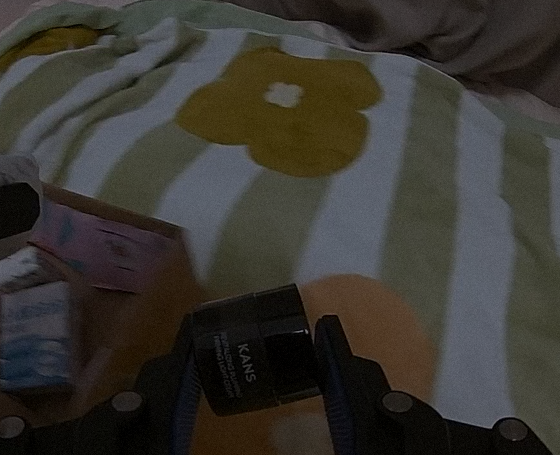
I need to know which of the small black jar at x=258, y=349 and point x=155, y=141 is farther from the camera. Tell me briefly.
The farther one is point x=155, y=141.
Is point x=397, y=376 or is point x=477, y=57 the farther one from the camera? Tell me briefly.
I'd go with point x=477, y=57.
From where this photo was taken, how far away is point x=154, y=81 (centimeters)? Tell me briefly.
Somewhere near 53.3 cm.
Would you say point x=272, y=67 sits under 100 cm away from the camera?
yes
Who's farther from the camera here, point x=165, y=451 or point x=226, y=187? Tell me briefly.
My answer is point x=226, y=187.
